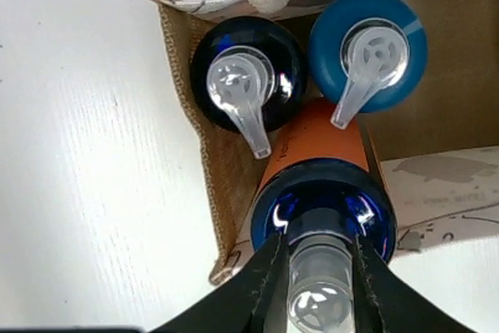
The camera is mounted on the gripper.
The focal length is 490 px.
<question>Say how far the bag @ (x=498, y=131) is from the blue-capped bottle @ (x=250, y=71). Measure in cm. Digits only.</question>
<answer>24.2</answer>
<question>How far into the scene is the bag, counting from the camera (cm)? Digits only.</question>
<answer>36.4</answer>
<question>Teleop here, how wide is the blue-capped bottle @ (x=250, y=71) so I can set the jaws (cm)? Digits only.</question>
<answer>5.4</answer>
